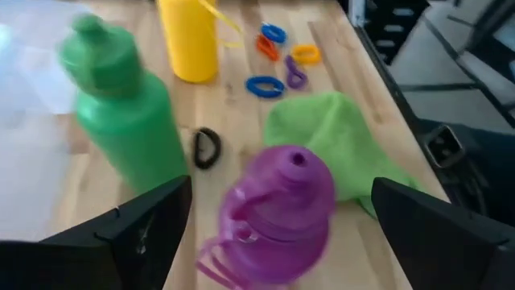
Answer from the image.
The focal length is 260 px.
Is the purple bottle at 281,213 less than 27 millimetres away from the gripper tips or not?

yep

